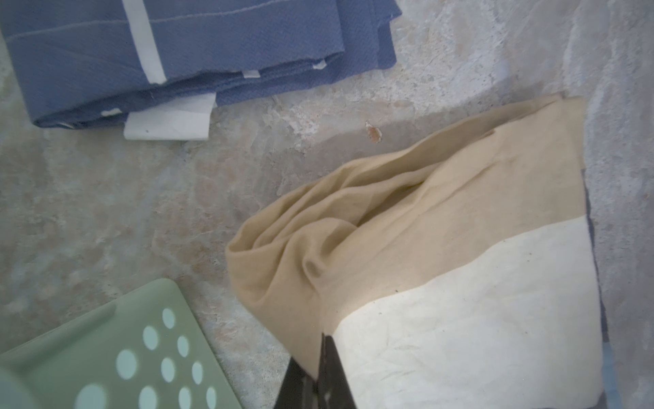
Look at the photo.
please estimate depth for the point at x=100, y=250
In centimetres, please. It's 11.9 cm away.
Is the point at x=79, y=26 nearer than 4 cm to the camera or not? No.
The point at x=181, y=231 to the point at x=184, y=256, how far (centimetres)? Around 1.3 cm, point to point.
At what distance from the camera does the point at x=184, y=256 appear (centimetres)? Close to 12.4 cm.
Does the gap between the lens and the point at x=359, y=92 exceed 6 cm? Yes.
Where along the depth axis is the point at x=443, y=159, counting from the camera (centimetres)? The camera is 12.0 cm from the point at x=443, y=159.
